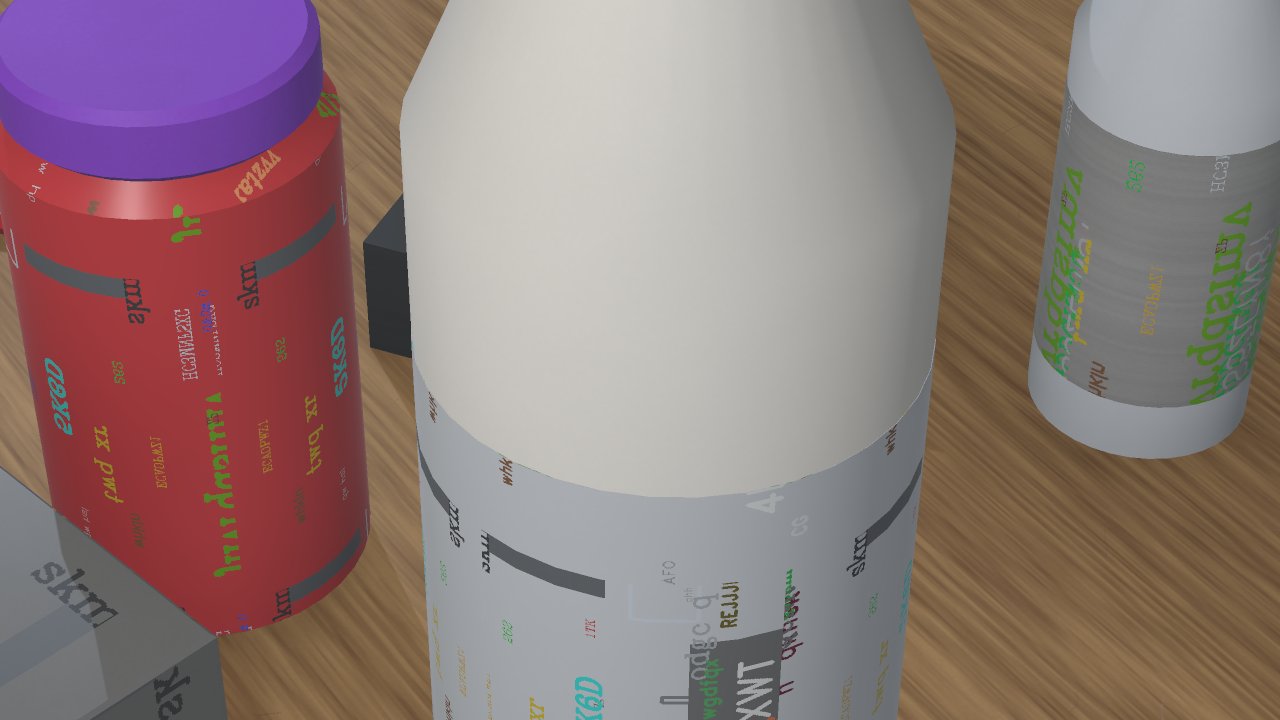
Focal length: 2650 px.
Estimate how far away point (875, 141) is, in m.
0.338
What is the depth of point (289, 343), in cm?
50.0
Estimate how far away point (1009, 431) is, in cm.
59.7
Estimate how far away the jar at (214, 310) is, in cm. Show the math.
True size ≈ 6.4 cm
Edge pixels: (20, 325), (354, 300)
Apparent size = √((354 − 20)² + (325 − 300)²) = 335 px
Depth = focal length × true size ÷ apparent size = 2650 × 6.4 ÷ 335 = 50.6 cm
